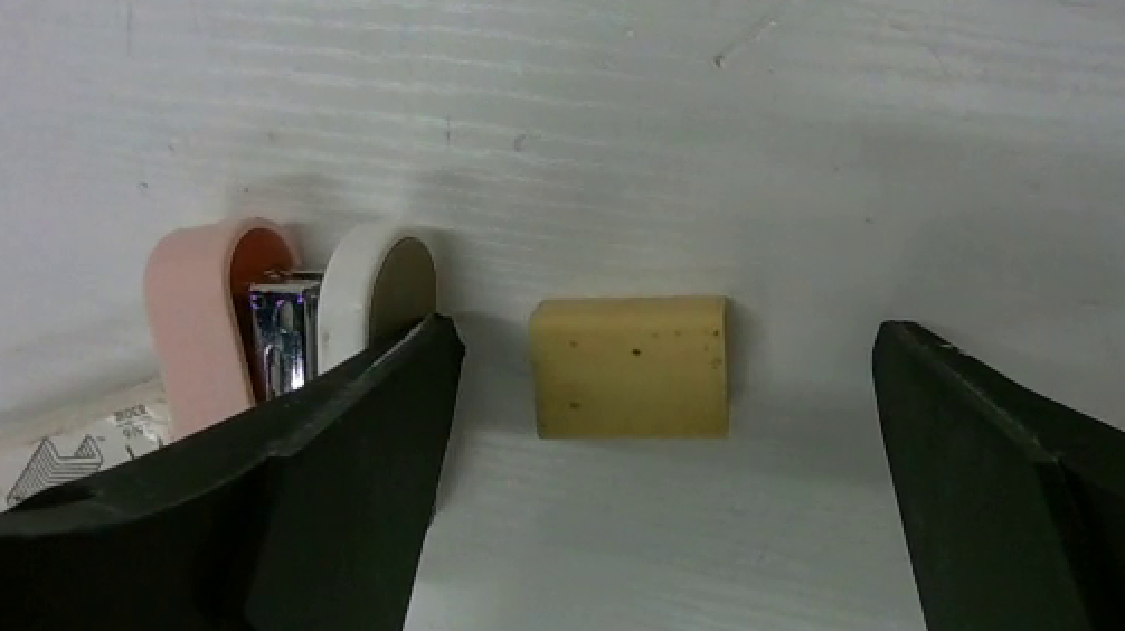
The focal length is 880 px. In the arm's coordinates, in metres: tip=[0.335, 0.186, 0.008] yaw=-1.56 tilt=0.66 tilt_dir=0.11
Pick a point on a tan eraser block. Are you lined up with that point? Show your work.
Tan eraser block: at (629, 368)
Spot straight below the gripper: (661, 338)
Gap right in the picture ~ -0.005 m
Gap up in the picture ~ -0.004 m
Picture right, in the arm's axes = (cos(yaw), sin(yaw)) = (cos(-1.56), sin(-1.56)) = (0.011, -1.000)
Picture up, in the arm's axes = (-sin(yaw), cos(yaw)) = (1.000, 0.011)
Move = gap right * picture right + gap up * picture up = -0.005 * (0.011, -1.000) + (-0.004) * (1.000, 0.011) = (-0.004, 0.005) m
New position = tip + move = (0.335, 0.186) + (-0.004, 0.005) = (0.331, 0.191) m
Distance to move = sqrt((-0.004)**2 + 0.005**2) = 0.006 m
Lined up (within 0.02 m)? 0.006 < 0.02, so yes
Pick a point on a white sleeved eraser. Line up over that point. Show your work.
White sleeved eraser: at (52, 455)
Spot straight below the gripper: (661, 338)
Gap right in the picture ~ -0.107 m
Gap up in the picture ~ -0.021 m
Picture right, in the arm's axes = (cos(yaw), sin(yaw)) = (cos(-1.56), sin(-1.56)) = (0.011, -1.000)
Picture up, in the arm's axes = (-sin(yaw), cos(yaw)) = (1.000, 0.011)
Move = gap right * picture right + gap up * picture up = -0.107 * (0.011, -1.000) + (-0.021) * (1.000, 0.011) = (-0.022, 0.107) m
New position = tip + move = (0.335, 0.186) + (-0.022, 0.107) = (0.313, 0.293) m
Distance to move = sqrt((-0.022)**2 + 0.107**2) = 0.109 m
Lined up before moving (within 0.02 m)? 0.109 >= 0.02, so no
